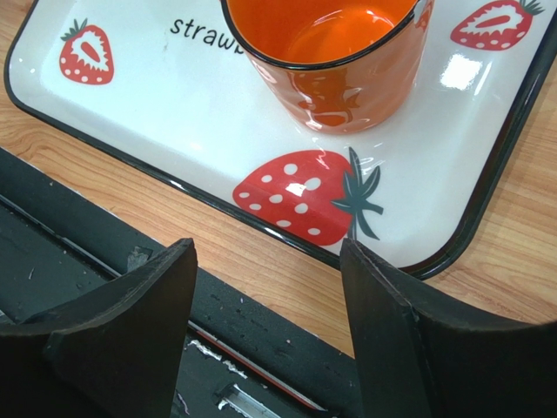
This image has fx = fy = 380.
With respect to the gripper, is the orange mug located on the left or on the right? right
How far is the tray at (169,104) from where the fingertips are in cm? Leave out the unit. 15.8
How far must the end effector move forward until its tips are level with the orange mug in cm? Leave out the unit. 4.9
